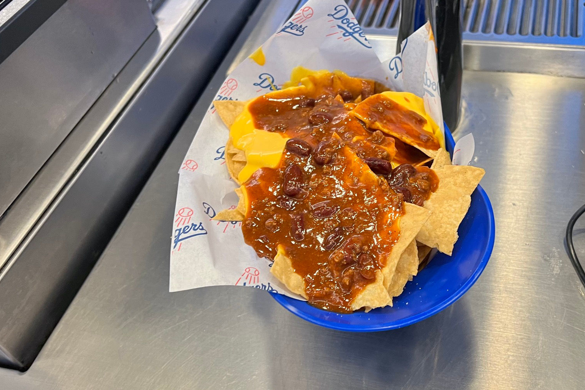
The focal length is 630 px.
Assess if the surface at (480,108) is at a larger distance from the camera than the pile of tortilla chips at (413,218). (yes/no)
Yes
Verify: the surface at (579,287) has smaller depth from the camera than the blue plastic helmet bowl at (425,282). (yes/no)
No
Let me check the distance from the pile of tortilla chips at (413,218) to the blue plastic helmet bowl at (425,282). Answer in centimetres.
Roughly 4.6 cm
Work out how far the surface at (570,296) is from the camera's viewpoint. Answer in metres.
Roughly 0.512 m
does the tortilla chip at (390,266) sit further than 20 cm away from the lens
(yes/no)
Yes
